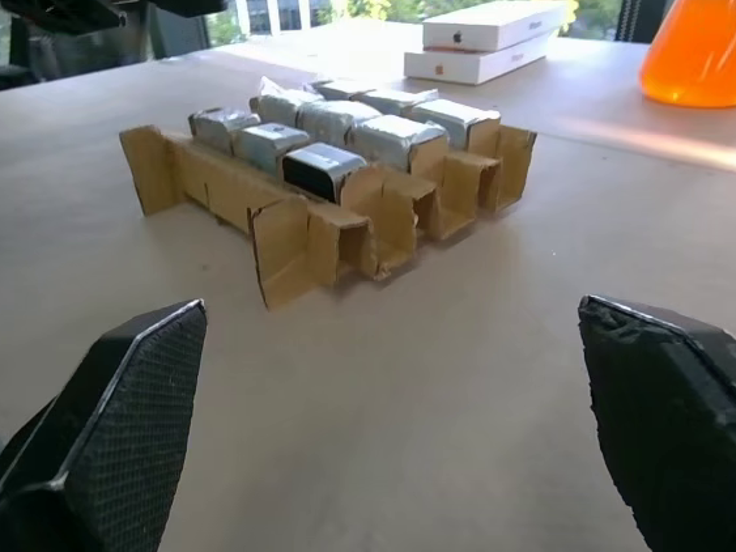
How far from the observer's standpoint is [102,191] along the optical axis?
34.7 cm

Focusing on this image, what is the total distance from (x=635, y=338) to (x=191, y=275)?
0.216m

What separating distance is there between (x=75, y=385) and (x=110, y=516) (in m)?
0.017

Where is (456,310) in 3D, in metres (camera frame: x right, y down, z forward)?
(0.037, 0.014, 0.218)

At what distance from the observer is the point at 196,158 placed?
11.53 inches

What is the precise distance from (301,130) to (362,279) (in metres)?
0.120

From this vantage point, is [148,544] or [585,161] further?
[585,161]

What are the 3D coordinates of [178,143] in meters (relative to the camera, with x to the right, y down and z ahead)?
(-0.113, -0.079, 0.302)

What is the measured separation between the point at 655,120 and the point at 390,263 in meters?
0.292

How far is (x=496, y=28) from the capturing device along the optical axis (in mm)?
515

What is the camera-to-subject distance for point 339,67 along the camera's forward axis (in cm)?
61.7

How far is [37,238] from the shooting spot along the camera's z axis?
0.294 meters

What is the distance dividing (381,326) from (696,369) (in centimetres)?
14.6

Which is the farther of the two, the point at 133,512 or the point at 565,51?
the point at 565,51

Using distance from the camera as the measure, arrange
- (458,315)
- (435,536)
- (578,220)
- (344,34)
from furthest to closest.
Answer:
(344,34) → (578,220) → (458,315) → (435,536)

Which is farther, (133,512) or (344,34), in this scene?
(344,34)

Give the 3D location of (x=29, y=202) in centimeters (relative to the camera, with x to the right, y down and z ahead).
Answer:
(-23.0, -5.0, 33.8)

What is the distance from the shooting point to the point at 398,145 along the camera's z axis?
0.257 meters

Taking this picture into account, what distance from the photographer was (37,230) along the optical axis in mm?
304

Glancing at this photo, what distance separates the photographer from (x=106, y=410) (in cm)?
6.1

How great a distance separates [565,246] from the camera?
0.836ft

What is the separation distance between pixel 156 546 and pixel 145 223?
0.264 meters

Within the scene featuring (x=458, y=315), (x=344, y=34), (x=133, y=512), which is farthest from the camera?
(x=344, y=34)
